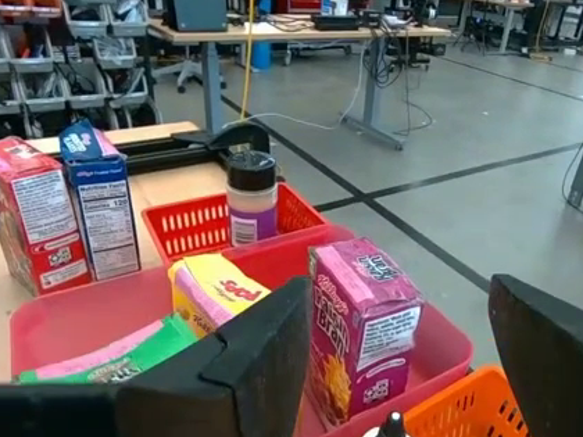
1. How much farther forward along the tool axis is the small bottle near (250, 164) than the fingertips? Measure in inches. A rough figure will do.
That'd be 12 in.
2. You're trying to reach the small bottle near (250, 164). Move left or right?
Hmm, left.
